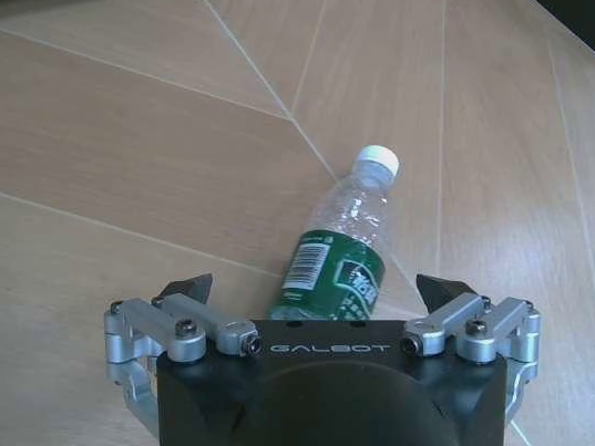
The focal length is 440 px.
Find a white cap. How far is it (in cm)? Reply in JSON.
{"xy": [377, 153], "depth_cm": 32.4}
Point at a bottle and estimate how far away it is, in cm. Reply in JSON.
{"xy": [335, 275], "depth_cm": 24.7}
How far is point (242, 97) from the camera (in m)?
0.38
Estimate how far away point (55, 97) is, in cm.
34.0
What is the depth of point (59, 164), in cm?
31.1
